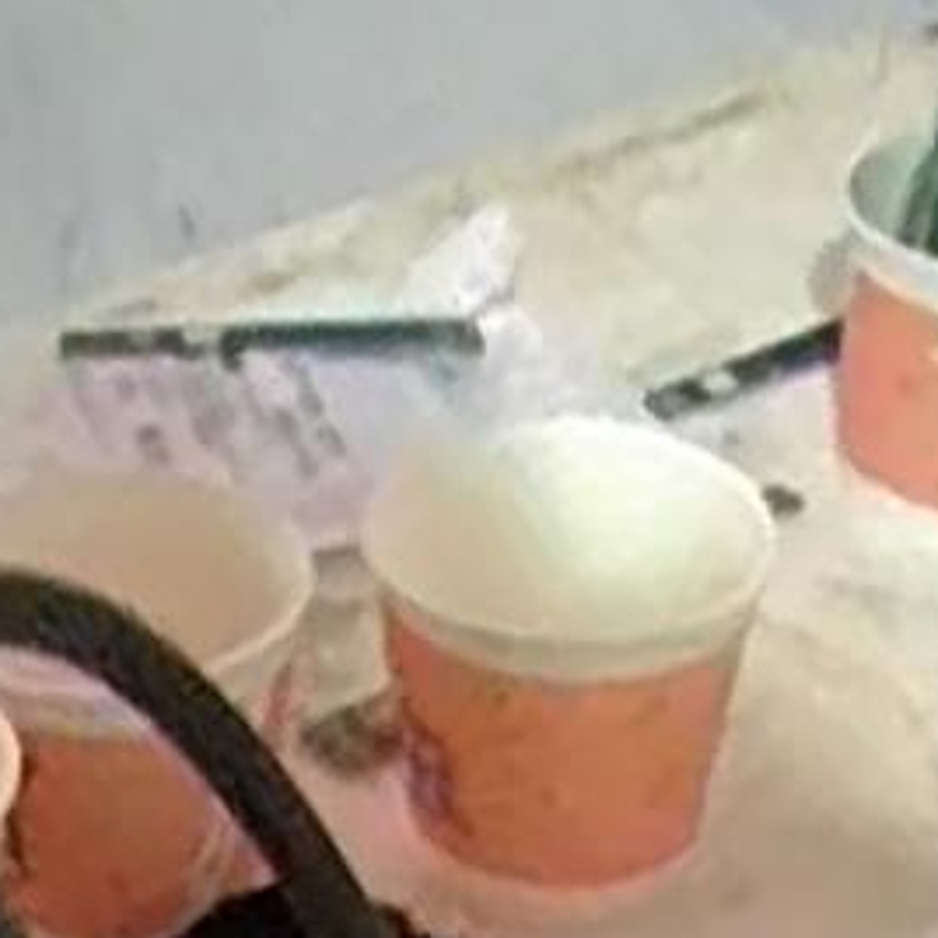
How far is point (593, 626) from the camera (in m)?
0.471
